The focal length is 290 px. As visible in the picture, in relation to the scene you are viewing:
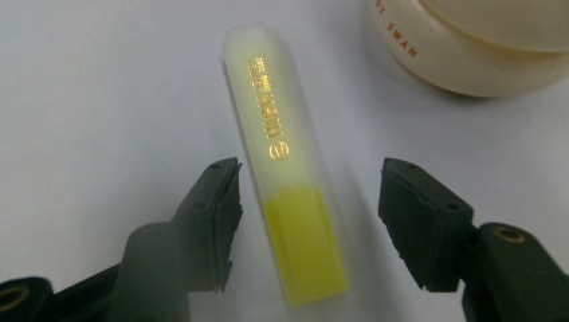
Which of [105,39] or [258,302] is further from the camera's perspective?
[105,39]

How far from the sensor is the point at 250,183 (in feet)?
0.416

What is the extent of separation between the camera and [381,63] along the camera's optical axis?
14.2 cm

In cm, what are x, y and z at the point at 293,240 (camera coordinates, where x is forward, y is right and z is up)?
(10.8, 0.3, -3.0)

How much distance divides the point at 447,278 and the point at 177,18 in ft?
0.523

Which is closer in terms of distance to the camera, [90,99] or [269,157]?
[269,157]

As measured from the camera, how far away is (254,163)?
119 millimetres

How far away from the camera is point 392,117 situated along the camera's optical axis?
135 mm

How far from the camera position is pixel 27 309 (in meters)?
0.048

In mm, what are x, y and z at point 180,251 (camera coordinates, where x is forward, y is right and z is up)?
(60, -21, -19)

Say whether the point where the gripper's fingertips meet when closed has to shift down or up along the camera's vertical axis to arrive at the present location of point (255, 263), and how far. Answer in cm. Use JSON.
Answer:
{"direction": "down", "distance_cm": 3.6}

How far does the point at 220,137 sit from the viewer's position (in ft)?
0.435

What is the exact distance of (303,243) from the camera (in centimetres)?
10.8

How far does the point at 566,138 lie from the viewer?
5.18 inches

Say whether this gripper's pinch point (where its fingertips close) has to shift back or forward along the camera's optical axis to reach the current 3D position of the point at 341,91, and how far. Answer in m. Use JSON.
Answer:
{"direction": "forward", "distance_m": 0.026}

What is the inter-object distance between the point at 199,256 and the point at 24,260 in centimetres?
10.2

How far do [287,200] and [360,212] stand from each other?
0.034m

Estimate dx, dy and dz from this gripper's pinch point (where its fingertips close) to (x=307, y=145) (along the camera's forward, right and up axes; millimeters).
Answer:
(19, 2, 13)

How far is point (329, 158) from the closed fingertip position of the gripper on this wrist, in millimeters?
22

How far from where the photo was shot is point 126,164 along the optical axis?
13.0cm

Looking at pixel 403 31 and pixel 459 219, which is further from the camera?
pixel 403 31

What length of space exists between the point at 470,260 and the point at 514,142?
0.096m

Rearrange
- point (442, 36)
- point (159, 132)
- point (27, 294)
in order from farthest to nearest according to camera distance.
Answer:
point (159, 132) → point (442, 36) → point (27, 294)

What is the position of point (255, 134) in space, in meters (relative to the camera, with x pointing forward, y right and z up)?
(0.119, -0.012, 0.010)

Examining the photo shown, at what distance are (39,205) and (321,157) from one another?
124mm

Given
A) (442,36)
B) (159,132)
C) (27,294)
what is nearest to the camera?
(27,294)
